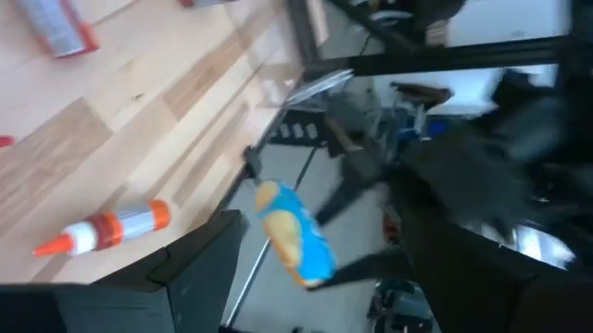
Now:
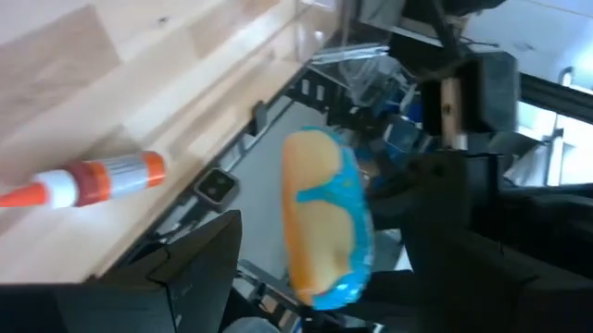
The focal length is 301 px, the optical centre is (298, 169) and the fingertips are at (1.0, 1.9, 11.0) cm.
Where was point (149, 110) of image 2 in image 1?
[145, 167]
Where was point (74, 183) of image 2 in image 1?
[94, 232]
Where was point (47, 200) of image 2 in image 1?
[73, 247]
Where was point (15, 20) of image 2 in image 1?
[32, 118]
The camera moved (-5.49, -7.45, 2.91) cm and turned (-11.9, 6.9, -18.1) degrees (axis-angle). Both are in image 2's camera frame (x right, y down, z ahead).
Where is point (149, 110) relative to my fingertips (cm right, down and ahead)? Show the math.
In image 1: (145, 167)
Lens distortion: small
Without the rotation = (145, 167) rotated by (11.9, -6.9, 18.1) degrees = (109, 42)
Shift in y = 42 - 110 = -68 px
Pixels from centre = 42 - 169 = -127 px
Depth = (focal length * move down - pixels from centre * move ahead) / shift = (301 * (-7.45) - (-127) * 2.91) / (-68) = (-2242.45 - (-369.57)) / (-68) = -1872.88 / (-68) = 27.5 cm
Right of the camera = (x - centre x) * depth / focal length = (149 - 298) * 27.5 / 301 = -13.6 cm
Down from the camera = (y - centre y) * depth / focal length = (110 - 169) * 27.5 / 301 = -5.4 cm
Offset = (right, down, depth) - fingertips = (-13.6, -5.4, 27.5) - (1.0, 1.9, 11.0) = (-14.6, -7.3, 16.5) cm
If I closed now, would that point be between the fingertips? no
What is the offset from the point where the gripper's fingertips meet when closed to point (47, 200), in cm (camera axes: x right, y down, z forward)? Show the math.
In image 1: (73, 247)
Lens distortion: small
Without the rotation = (73, 247) rotated by (11.9, -6.9, 18.1) degrees = (8, 102)
Shift in y = 102 - 200 = -98 px
Pixels from centre = 102 - 169 = -67 px
Depth = (focal length * move down - pixels from centre * move ahead) / shift = (301 * (-7.45) - (-67) * 2.91) / (-98) = (-2242.45 - (-194.97)) / (-98) = -2047.48 / (-98) = 20.9 cm
Right of the camera: about -17.7 cm
Down from the camera: about 2.1 cm
Offset = (right, down, depth) - fingertips = (-17.7, 2.1, 20.9) - (1.0, 1.9, 11.0) = (-18.7, 0.2, 9.9) cm
If I closed now, would that point be between the fingertips? no
